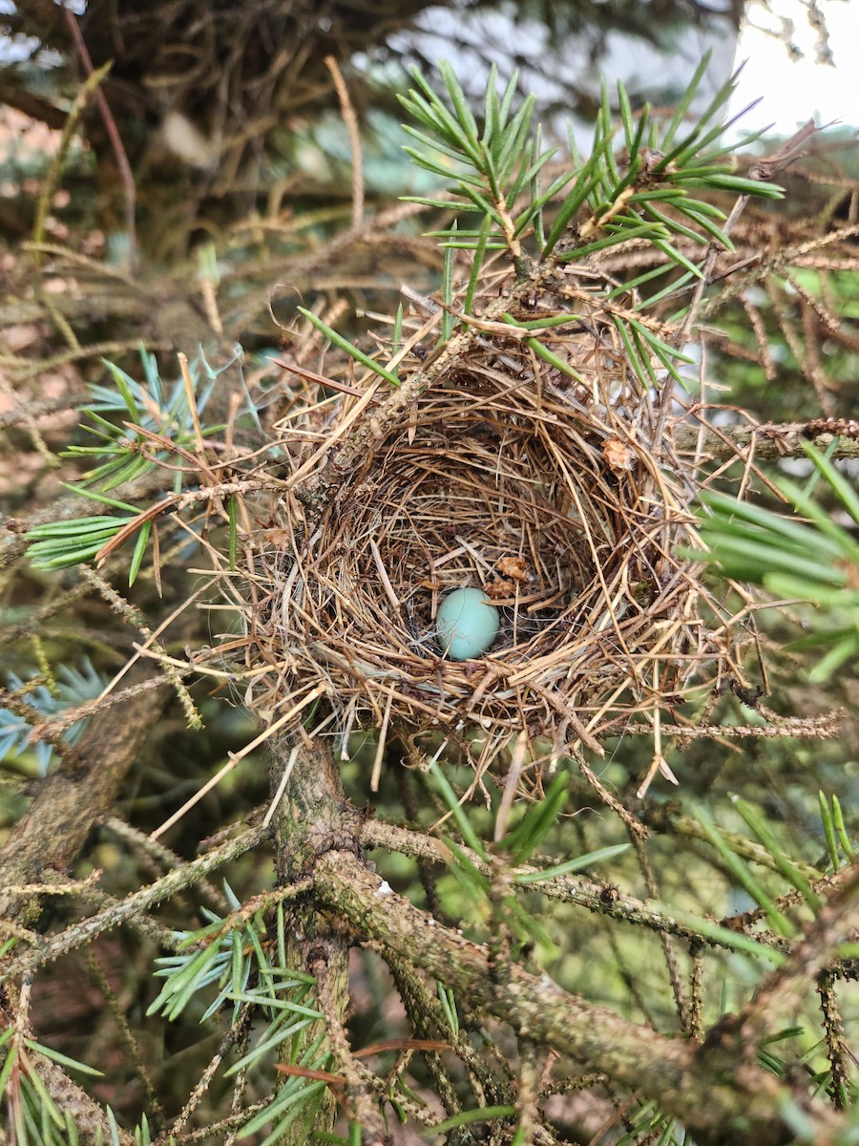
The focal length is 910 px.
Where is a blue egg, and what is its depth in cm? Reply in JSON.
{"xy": [466, 624], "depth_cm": 22.8}
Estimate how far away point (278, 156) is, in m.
0.310
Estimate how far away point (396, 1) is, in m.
0.283
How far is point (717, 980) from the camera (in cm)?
25.8
